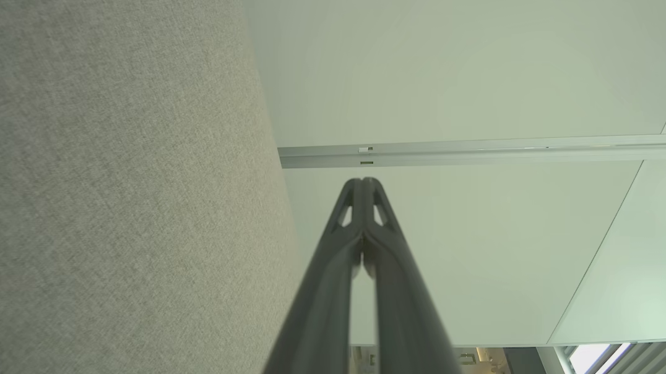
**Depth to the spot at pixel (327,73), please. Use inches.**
26.1 in

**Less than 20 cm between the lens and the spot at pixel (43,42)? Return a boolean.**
True

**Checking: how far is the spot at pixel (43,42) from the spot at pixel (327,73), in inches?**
22.6 in

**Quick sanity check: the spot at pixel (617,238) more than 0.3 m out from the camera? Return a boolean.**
True

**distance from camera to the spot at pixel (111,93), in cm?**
17.0 cm

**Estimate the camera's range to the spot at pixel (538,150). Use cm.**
68.0 cm

